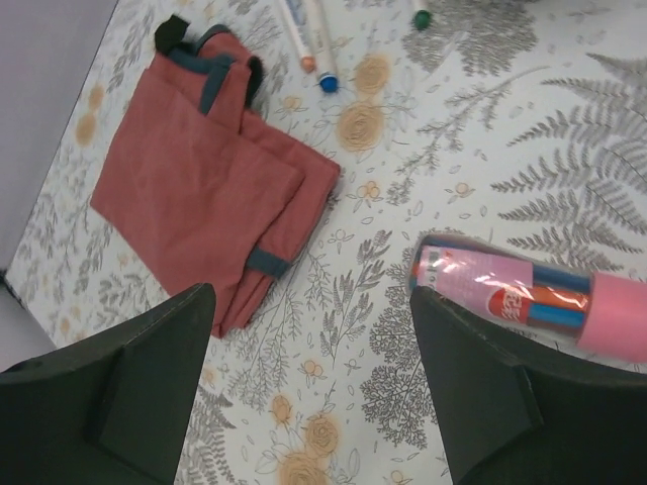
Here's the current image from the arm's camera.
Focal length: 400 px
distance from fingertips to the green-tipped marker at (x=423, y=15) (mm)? 239
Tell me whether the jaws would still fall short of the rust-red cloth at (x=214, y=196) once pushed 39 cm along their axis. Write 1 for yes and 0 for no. 0
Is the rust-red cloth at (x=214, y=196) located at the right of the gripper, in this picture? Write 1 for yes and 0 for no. 0
